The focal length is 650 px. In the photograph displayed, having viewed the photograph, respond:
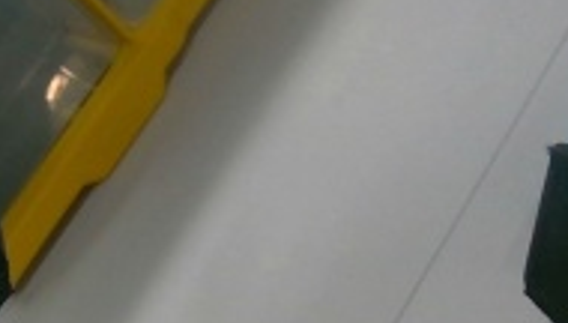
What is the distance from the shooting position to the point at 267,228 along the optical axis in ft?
0.75

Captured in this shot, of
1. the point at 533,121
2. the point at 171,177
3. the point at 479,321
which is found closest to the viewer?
the point at 479,321

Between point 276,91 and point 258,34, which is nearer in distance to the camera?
point 276,91

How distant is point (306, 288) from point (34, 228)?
13.5 centimetres

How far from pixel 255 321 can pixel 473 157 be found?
8.5 centimetres

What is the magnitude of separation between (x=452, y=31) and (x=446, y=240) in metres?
0.08

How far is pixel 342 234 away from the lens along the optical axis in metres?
0.21

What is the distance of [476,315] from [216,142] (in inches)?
5.24

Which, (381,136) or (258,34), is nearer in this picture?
(381,136)

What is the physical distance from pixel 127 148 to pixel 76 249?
53 mm

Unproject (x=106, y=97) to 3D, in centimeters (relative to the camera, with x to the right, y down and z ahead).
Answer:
(-7.9, -2.8, 28.7)

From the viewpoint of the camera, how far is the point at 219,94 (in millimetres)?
287

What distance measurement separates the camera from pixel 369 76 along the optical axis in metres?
0.24

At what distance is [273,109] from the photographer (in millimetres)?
262

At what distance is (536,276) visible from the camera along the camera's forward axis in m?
0.10

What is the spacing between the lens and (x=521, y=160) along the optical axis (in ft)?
0.64

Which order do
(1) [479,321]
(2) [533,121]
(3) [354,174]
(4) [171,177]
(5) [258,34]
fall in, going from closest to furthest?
(1) [479,321], (2) [533,121], (3) [354,174], (4) [171,177], (5) [258,34]

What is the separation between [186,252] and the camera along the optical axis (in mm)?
242

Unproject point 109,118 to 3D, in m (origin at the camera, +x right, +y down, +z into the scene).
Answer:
(-0.079, -0.019, 0.288)

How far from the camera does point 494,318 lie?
6.76 inches

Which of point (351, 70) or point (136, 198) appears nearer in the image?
point (351, 70)

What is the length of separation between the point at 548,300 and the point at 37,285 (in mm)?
236

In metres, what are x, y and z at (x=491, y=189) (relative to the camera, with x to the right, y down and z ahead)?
(0.060, 0.009, 0.194)
